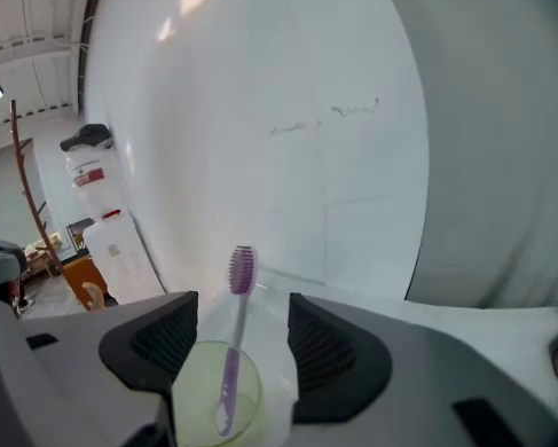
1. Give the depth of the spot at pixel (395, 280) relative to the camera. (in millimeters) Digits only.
173
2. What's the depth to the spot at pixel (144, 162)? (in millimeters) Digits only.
412
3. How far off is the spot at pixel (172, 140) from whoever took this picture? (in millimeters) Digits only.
289
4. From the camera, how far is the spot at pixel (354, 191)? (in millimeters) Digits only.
163
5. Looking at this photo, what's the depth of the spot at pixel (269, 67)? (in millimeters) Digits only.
145
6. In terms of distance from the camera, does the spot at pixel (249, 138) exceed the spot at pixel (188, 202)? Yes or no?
no
